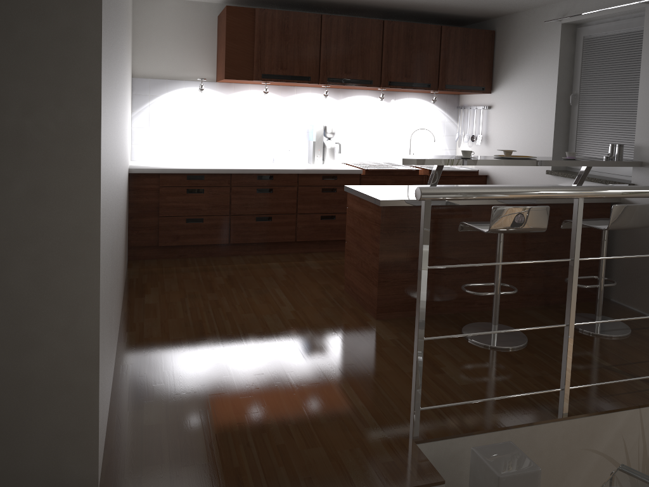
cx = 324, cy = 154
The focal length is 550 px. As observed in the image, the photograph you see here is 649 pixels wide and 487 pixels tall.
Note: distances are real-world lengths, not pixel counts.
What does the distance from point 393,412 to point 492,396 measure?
0.53 m

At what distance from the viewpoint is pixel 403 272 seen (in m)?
3.64

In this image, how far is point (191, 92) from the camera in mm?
5380

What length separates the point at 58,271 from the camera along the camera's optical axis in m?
1.81

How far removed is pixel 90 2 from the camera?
1.77m

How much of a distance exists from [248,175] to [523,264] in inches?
95.2

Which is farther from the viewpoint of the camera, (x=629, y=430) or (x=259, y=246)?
(x=259, y=246)

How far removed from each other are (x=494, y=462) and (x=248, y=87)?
4140 millimetres

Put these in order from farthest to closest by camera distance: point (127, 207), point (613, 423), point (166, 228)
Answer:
point (166, 228), point (127, 207), point (613, 423)

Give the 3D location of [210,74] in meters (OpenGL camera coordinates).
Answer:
(-1.12, 0.79, -5.44)

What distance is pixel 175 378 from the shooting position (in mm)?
2723

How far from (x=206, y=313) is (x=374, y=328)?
3.58 feet

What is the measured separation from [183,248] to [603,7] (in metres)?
3.97

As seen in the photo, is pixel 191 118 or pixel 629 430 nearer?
pixel 629 430

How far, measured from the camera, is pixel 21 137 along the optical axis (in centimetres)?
174

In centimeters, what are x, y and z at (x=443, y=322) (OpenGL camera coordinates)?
(77, -109, -361)

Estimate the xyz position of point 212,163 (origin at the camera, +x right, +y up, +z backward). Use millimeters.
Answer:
(-1071, -88, -5283)

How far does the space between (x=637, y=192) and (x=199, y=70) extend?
4.03m

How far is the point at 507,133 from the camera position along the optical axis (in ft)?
17.8

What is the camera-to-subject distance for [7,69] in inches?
67.6

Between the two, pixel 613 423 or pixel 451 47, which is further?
pixel 451 47

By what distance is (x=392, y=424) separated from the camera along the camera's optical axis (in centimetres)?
240

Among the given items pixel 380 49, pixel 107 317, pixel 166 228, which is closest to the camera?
pixel 107 317
